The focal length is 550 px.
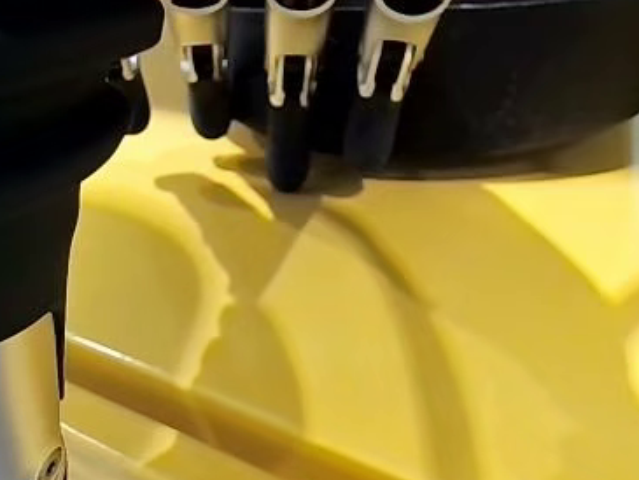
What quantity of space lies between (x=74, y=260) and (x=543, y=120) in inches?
5.90

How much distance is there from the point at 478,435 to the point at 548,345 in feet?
0.101

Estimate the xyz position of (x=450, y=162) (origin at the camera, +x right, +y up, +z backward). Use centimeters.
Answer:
(4.3, 2.6, -18.6)

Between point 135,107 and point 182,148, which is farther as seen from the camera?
point 182,148

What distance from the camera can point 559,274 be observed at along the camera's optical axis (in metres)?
0.156

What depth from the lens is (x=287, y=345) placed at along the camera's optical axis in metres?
0.143

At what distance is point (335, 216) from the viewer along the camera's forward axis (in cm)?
17.5

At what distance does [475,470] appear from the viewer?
11.9 cm

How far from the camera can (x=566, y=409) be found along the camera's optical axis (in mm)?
130

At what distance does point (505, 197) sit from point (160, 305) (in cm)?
11.1

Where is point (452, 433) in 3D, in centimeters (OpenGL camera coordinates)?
(2.9, -4.2, -12.6)

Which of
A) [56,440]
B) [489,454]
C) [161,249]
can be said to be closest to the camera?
[56,440]

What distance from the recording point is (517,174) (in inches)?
7.40

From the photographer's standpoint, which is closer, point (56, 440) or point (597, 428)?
point (56, 440)

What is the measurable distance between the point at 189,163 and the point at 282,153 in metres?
0.045

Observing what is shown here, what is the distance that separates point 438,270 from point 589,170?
6.9 centimetres

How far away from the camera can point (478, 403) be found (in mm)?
132

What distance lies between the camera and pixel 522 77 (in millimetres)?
168

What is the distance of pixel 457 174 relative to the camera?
18.7 centimetres

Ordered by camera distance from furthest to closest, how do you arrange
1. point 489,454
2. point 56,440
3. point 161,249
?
point 161,249
point 489,454
point 56,440

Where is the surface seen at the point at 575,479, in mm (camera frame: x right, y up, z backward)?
(50, -48, -118)

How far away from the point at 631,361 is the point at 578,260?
3.3cm

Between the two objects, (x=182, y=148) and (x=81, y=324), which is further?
(x=182, y=148)
